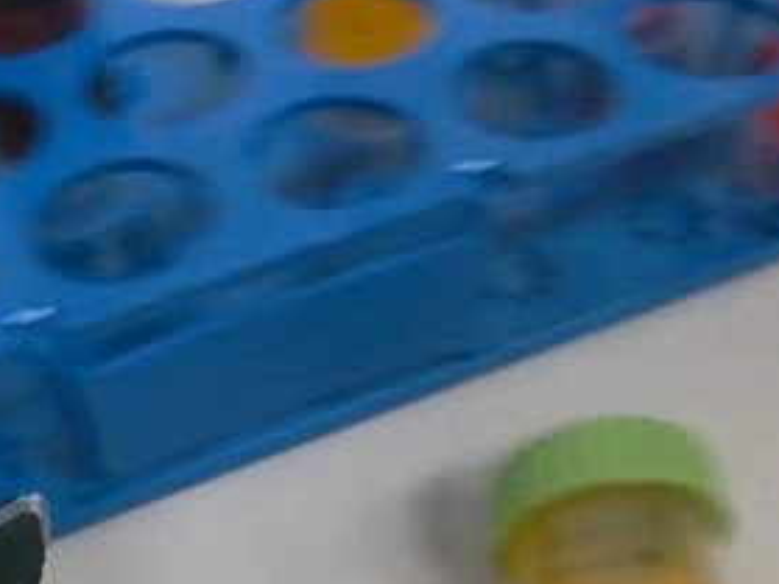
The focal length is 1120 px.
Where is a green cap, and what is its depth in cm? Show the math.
Pixel: (598, 454)
Opposite edges: (495, 495), (716, 467)
Span in pixels = √((716 - 495)² + (495 - 467)²) = 223 px
Actual span ≈ 3.1 cm
Distance from the camera = focal length × actual span / span in pixels = 1120 × 3.1 / 223 = 15.6 cm
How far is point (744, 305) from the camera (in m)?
0.212
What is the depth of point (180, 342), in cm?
17.2
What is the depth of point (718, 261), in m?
0.215
